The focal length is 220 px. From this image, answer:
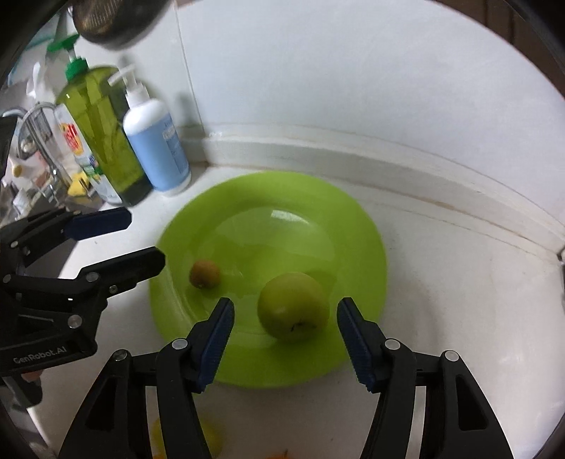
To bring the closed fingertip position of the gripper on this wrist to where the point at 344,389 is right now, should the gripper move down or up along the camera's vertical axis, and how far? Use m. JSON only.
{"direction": "down", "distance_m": 0.077}

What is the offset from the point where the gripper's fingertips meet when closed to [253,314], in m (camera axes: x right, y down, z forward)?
(-0.027, 0.023, 0.043)

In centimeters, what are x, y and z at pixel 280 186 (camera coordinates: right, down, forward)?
(-0.6, -6.3, 24.0)

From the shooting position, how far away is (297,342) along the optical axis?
0.490 ft

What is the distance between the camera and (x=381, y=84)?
16.3 cm

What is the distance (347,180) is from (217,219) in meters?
0.166

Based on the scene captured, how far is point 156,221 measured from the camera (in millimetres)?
248

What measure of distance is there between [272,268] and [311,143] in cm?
15.7

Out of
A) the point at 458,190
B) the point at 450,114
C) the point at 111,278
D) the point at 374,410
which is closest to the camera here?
the point at 111,278

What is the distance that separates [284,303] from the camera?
0.428ft

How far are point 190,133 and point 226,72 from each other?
4.70 inches

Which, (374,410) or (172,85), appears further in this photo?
(172,85)

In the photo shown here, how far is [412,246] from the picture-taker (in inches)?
8.13

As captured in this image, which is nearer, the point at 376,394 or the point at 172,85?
the point at 376,394

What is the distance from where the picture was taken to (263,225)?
0.225 metres

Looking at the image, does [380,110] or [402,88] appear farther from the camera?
[380,110]

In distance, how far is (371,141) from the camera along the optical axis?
0.223 metres

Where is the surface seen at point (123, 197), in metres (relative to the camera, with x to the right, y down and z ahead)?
(-0.235, -0.066, 0.247)

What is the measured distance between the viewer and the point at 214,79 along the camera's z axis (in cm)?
20.2

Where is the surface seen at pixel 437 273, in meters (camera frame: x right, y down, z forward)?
(0.159, 0.032, 0.186)

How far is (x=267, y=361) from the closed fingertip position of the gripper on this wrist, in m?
0.053

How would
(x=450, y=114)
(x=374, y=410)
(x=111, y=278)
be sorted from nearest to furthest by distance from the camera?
(x=111, y=278) → (x=374, y=410) → (x=450, y=114)

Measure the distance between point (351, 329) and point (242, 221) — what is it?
172mm

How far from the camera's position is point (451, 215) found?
0.751ft

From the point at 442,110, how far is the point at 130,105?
0.346m

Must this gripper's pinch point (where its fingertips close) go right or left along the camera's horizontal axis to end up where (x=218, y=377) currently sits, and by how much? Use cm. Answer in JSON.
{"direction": "left", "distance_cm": 5.0}

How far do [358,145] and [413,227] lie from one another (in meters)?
0.116
